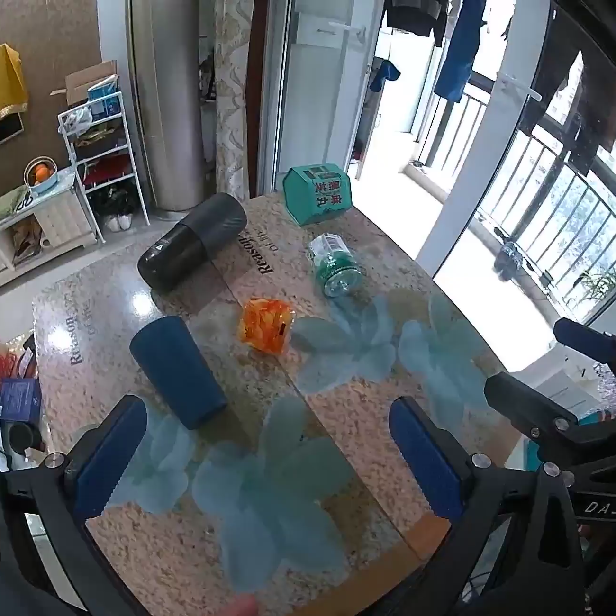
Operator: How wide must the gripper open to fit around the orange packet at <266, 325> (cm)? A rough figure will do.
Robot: ~6 cm.
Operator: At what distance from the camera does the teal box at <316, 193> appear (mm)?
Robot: ~436 mm.
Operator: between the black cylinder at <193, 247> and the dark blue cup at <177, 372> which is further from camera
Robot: The black cylinder.
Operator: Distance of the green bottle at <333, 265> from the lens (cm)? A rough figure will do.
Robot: ~38 cm.
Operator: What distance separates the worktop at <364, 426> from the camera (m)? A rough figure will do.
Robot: ~0.32 m.
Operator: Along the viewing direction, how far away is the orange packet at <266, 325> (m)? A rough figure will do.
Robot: ~0.32 m.
